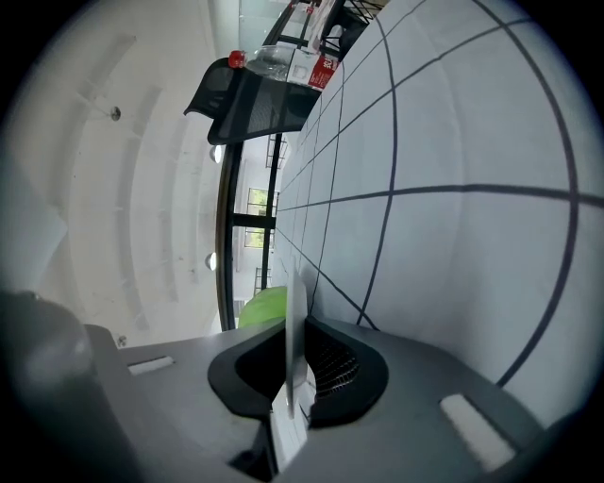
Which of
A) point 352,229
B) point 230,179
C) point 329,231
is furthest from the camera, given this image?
point 230,179

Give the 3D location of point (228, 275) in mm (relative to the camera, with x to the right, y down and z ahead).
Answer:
(-355, 152, 632)

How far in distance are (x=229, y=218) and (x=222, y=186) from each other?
0.149 meters

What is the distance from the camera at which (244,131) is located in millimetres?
366

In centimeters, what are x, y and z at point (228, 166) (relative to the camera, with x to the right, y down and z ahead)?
(-33.1, -35.0, 55.0)

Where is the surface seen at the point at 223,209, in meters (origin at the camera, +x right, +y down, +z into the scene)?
(-0.351, -0.152, 0.571)

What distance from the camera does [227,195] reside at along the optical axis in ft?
1.882

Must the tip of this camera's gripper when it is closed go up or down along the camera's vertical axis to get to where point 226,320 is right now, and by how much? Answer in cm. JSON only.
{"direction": "down", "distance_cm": 34.8}

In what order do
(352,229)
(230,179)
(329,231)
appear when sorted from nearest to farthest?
(352,229) < (329,231) < (230,179)

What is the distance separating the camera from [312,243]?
0.542 feet

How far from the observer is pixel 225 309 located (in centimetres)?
63.7

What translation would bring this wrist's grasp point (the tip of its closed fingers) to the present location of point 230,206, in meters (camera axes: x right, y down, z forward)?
(-0.314, -0.224, 0.477)

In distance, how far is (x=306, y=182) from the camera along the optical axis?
0.210 m

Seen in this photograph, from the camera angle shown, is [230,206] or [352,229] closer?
[352,229]

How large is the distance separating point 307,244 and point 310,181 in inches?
3.60

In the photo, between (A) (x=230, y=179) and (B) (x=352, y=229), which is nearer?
(B) (x=352, y=229)

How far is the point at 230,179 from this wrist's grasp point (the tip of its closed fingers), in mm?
656

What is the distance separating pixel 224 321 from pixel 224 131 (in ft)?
2.780

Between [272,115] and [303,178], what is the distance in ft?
1.124

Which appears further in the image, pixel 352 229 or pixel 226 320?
pixel 226 320

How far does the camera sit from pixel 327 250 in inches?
5.11

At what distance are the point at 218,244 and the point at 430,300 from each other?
70.3 cm

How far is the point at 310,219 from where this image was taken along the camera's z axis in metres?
0.178

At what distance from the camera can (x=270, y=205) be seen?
2.146 feet

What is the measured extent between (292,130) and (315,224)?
1.249 feet

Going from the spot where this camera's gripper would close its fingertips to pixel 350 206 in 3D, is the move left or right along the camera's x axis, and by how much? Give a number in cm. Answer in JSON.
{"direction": "right", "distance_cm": 4.2}

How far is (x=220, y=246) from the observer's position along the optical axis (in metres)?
0.597
